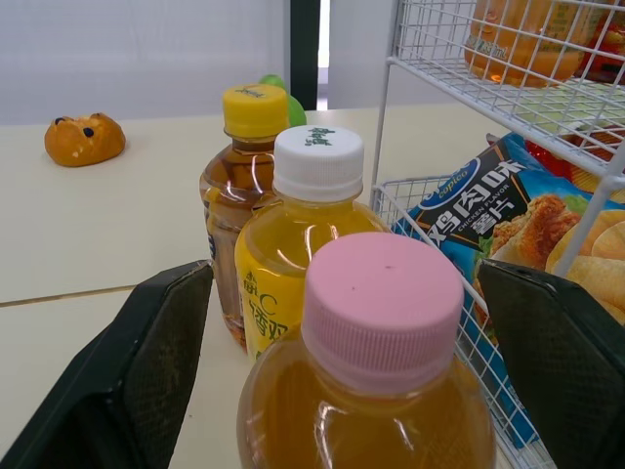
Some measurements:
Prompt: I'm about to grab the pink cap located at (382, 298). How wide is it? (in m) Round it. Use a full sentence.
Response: From the image, the width of the pink cap located at (382, 298) is estimated at 0.03 m.

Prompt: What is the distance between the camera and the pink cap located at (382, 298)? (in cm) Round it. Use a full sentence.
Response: The camera is separated from the pink cap located at (382, 298) by 7 cm.

